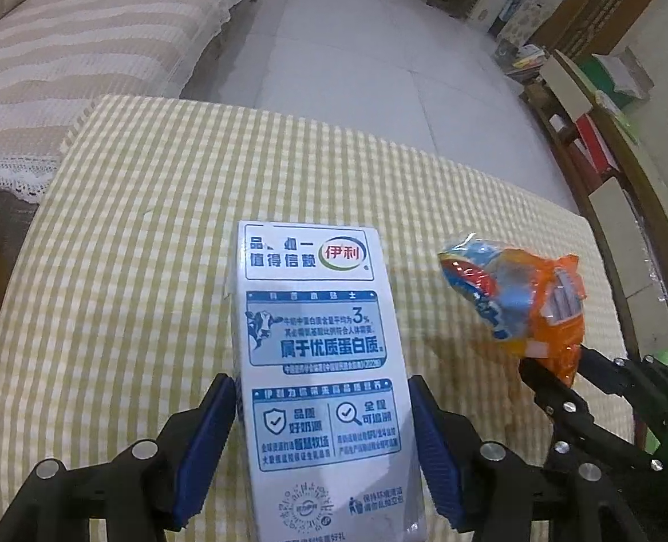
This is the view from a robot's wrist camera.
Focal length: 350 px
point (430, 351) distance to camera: 21.0cm.
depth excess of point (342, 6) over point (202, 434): 151.8cm.
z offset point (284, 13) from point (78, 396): 121.1cm.
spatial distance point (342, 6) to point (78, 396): 216.2cm.
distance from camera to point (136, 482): 5.6cm.
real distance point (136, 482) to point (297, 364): 5.1cm.
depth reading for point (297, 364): 9.0cm.
